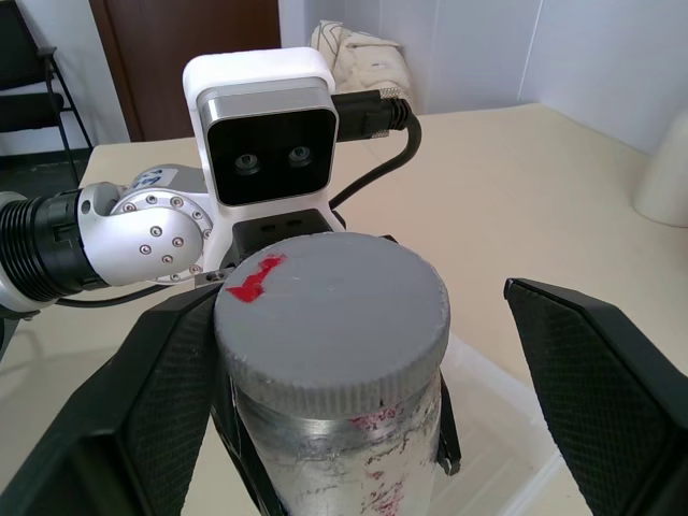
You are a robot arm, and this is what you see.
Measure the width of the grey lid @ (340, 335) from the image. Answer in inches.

2 inches.

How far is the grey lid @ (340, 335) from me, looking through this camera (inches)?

3 inches.

